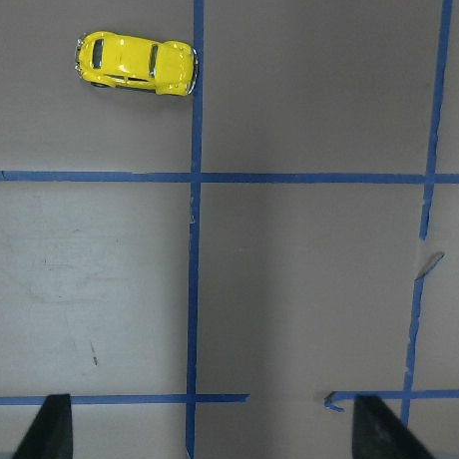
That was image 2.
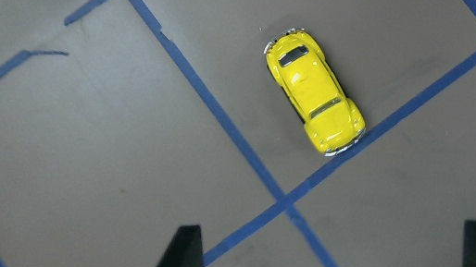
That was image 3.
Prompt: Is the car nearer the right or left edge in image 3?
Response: right

